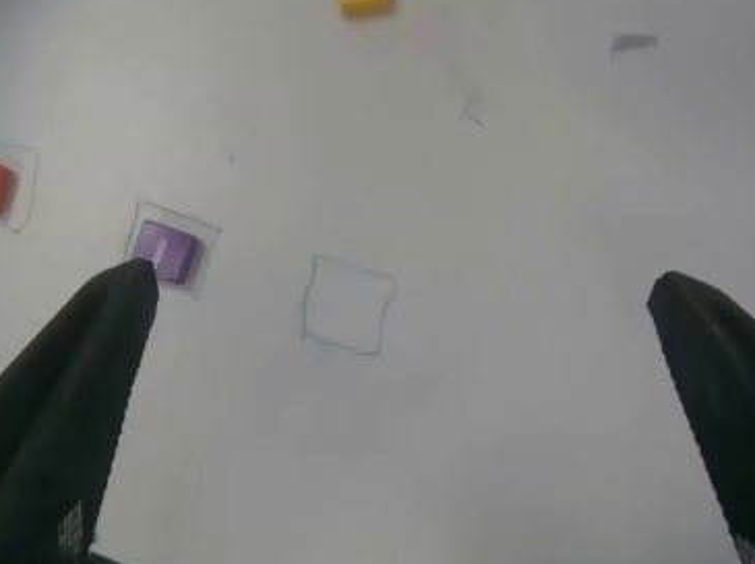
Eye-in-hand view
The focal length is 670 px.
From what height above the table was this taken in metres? 0.397m
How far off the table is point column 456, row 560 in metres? 0.000m
